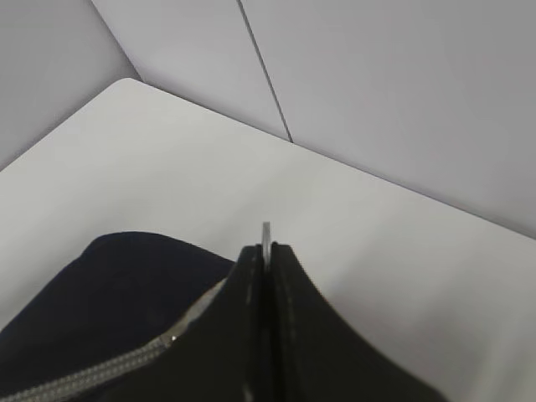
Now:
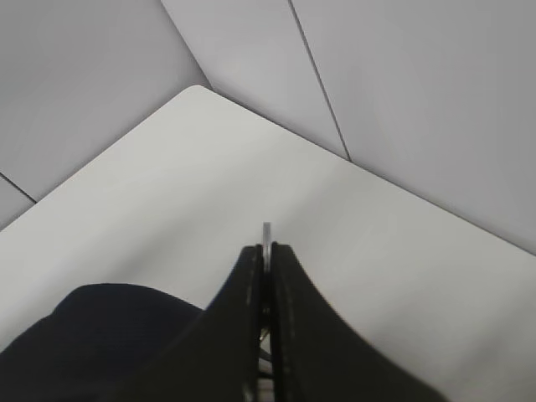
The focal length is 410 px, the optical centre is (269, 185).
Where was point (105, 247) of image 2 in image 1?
[43, 247]
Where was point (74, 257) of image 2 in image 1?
[7, 262]
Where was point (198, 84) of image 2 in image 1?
[128, 77]
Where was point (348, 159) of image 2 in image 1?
[290, 140]
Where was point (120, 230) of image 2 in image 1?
[57, 229]
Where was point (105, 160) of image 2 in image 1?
[29, 159]
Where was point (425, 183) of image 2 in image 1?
[363, 156]
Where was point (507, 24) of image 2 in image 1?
[436, 1]
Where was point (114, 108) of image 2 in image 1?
[37, 103]
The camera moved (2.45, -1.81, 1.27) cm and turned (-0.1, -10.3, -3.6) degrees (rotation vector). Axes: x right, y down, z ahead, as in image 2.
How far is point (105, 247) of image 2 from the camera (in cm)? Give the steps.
In image 1: (43, 247)
Lens distortion: small
With the camera's turn undone = (43, 247) rotated by (0.1, 10.3, 3.6) degrees = (128, 231)
Disparity in x = 128 - 105 = 23 px
Pixels from centre = 128 - 269 = -141 px
Depth = (focal length * move right - pixels from centre * move ahead) / disparity = (410 * 2.45 - (-141) * 1.27) / 23 = (1004.5 - (-179.07)) / 23 = 1183.57 / 23 = 51.5 cm
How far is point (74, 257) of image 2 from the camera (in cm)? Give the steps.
In image 1: (7, 262)
Lens distortion: small
With the camera's turn undone = (7, 262) rotated by (0.1, 10.3, 3.6) degrees = (97, 241)
Disparity in x = 97 - 74 = 23 px
Pixels from centre = 97 - 269 = -172 px
Depth = (focal length * move right - pixels from centre * move ahead) / disparity = (410 * 2.45 - (-172) * 1.27) / 23 = (1004.5 - (-218.44)) / 23 = 1222.94 / 23 = 53.2 cm
